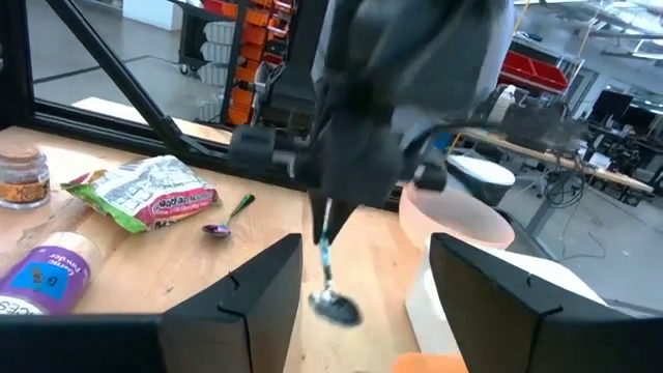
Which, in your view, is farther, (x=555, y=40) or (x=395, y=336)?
(x=555, y=40)

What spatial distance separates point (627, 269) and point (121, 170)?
3806 millimetres

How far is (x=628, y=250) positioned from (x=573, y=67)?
234.7 centimetres

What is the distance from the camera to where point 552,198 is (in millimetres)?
2760

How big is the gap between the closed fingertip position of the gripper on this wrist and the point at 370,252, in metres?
0.352

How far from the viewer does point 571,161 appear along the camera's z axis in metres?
2.240

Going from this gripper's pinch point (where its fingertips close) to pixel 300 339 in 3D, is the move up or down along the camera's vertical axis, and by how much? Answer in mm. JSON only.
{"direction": "down", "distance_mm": 117}

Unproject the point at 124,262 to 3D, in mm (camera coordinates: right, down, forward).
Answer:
(-198, 70, 316)

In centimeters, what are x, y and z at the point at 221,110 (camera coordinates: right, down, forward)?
(-85.4, -59.8, 254.9)

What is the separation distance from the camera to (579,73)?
420.9 cm

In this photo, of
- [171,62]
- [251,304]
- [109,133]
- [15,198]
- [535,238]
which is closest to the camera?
[251,304]

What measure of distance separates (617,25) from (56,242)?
5.492m

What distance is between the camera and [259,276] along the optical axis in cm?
7.4

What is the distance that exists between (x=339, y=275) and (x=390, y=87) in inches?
10.51

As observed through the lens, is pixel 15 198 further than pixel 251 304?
Yes

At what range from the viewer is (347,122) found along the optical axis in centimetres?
21.7

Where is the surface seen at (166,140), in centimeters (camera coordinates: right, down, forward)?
(-24.7, -7.2, 49.4)

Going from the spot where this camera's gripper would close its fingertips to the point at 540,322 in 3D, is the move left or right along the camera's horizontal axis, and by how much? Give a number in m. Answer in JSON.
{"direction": "right", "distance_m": 0.025}

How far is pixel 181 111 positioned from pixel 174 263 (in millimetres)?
2687

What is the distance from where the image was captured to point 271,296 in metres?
0.072

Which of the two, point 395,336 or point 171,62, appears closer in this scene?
point 395,336

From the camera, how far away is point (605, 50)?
4070 millimetres

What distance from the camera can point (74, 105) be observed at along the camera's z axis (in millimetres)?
559

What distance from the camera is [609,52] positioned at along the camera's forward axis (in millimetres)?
4060

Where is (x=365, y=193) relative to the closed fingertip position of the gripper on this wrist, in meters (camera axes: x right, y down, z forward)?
(0.012, -0.015, 0.127)

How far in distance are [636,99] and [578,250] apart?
2535 mm

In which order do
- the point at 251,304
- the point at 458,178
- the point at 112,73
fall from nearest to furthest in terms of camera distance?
the point at 251,304 < the point at 112,73 < the point at 458,178
